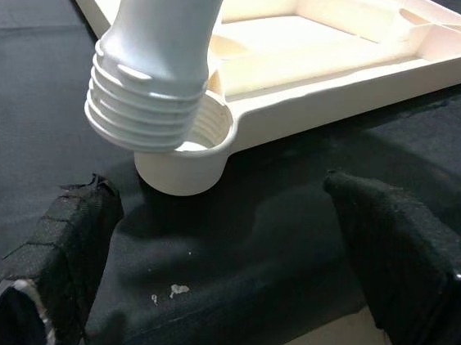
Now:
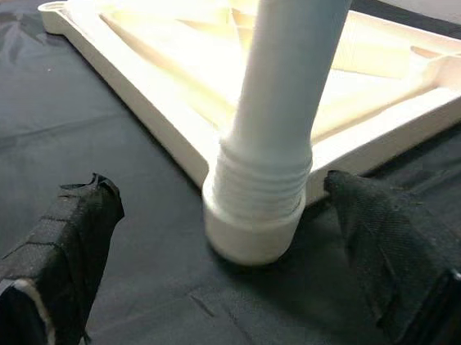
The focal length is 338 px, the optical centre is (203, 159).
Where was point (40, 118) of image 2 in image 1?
[19, 16]
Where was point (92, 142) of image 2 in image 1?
[72, 48]
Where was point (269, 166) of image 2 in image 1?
moved
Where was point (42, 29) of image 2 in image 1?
out of view
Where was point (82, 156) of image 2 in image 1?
[61, 60]
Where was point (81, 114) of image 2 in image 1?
[62, 18]
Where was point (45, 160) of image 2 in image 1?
[23, 58]
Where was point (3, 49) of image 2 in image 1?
out of view
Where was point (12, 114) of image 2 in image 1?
out of view
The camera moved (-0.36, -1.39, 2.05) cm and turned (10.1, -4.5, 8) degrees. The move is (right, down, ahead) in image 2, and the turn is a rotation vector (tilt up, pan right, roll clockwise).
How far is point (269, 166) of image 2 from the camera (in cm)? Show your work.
In image 1: it moved, so can't triangulate
Depth by eye ≈ 13.7 cm
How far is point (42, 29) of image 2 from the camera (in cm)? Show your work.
In image 1: out of view, so can't triangulate
Depth by eye ≈ 54.7 cm
